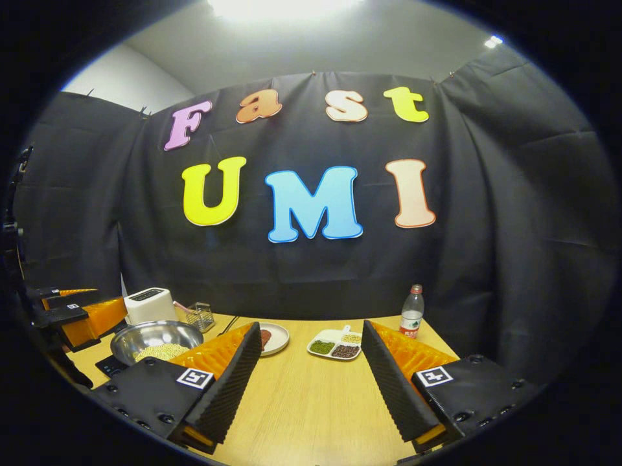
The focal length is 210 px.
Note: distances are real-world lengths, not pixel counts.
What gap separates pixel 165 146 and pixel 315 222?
93.8 cm

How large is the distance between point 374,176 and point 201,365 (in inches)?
31.82

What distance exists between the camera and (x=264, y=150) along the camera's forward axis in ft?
2.62

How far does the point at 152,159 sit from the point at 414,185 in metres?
1.28

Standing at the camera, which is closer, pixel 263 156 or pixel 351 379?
pixel 351 379

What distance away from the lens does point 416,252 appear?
0.73 meters

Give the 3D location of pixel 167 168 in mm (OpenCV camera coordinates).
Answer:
(-718, -373, 818)

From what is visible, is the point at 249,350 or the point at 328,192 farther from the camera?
the point at 328,192

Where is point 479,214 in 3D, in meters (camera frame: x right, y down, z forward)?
(0.690, -0.092, 0.650)

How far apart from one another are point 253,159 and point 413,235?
0.73 m

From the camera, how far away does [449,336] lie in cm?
68.1

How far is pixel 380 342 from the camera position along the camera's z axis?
0.10 m

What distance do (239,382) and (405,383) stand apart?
0.08 meters

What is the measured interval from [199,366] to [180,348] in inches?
19.50

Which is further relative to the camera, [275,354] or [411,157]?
[411,157]

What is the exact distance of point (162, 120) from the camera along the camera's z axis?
2.775ft

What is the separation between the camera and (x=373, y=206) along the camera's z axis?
749mm

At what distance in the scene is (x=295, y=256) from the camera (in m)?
0.78

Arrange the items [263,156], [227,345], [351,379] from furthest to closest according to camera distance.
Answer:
1. [263,156]
2. [351,379]
3. [227,345]

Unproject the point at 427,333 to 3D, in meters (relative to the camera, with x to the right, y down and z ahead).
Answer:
(0.381, 0.371, 0.530)

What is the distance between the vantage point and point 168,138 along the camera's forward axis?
2.693 ft

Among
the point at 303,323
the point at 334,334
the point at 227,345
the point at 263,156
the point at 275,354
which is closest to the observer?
the point at 227,345

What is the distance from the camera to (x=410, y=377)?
0.07m
